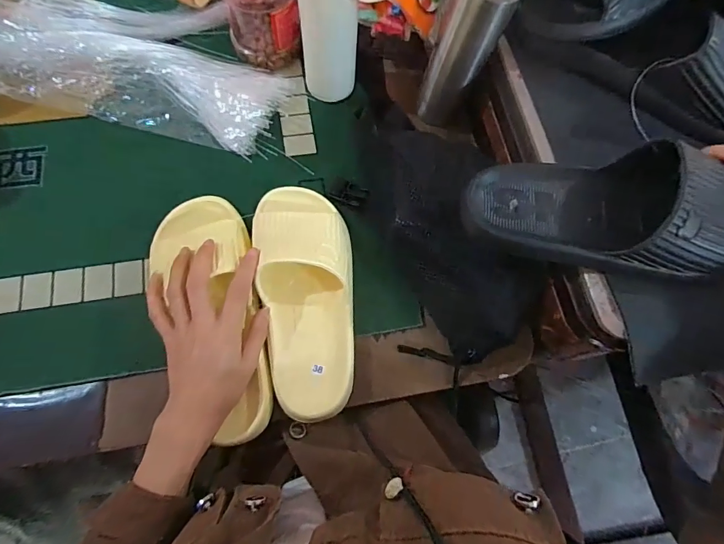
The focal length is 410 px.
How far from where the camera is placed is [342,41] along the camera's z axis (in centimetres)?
46.6

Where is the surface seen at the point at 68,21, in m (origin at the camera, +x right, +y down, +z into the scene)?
(-0.391, -0.333, 0.545)

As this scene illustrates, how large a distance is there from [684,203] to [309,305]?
0.342m

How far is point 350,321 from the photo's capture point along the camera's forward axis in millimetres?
431

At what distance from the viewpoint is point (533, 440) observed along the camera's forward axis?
1066 millimetres

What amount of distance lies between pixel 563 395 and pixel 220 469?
1.001 meters

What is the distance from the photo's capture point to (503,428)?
1.098 meters

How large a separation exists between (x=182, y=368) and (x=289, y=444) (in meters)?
0.123

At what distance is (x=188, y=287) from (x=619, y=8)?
0.484m

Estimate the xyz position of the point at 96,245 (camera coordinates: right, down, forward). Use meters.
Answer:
(-0.346, -0.035, 0.535)

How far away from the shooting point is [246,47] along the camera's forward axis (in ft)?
1.781

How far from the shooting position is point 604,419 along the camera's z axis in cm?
109.8

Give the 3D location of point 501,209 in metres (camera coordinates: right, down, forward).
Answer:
(0.126, -0.057, 0.370)

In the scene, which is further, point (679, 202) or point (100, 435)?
point (100, 435)

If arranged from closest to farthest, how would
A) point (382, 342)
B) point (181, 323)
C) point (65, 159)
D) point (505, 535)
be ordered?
point (505, 535) < point (181, 323) < point (382, 342) < point (65, 159)

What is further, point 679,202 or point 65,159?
point 65,159

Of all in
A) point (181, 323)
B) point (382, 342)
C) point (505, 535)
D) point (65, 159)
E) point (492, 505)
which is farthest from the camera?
point (65, 159)

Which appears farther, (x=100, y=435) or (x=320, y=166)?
(x=320, y=166)

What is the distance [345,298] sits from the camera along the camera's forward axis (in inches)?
16.97

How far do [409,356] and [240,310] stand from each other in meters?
0.184

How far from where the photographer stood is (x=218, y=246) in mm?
403

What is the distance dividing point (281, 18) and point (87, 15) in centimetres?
29.1

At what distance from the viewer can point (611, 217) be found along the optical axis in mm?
368
